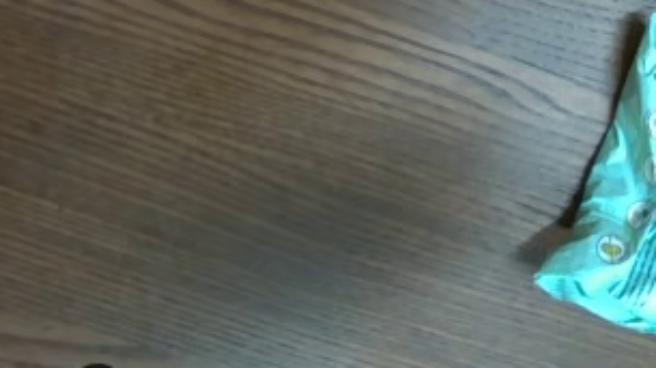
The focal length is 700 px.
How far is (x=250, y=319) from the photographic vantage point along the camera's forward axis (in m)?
0.313

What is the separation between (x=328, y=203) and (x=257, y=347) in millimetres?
70

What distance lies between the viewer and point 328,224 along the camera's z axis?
0.989ft

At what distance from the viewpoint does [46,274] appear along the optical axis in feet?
1.051

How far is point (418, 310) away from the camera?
30.3 cm

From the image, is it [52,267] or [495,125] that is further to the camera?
[52,267]

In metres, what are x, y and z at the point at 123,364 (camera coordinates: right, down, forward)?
(-0.084, 0.077, 0.323)

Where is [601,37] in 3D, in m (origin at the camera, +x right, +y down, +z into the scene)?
(0.112, -0.061, 0.273)

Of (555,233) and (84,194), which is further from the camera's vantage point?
(84,194)

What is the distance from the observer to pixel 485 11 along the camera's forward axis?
0.911 feet

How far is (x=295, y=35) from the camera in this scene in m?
0.289

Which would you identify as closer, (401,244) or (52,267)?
(401,244)

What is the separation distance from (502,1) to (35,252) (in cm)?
21.9

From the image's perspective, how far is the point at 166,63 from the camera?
0.978 feet

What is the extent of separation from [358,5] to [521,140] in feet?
0.286

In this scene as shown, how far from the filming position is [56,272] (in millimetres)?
320

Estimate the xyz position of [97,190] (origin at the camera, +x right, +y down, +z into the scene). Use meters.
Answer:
(-0.092, 0.002, 0.311)

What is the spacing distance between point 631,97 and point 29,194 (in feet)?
0.814

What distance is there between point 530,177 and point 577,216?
0.026m

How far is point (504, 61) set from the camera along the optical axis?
0.280 m

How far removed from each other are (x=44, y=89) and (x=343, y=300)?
0.147 meters
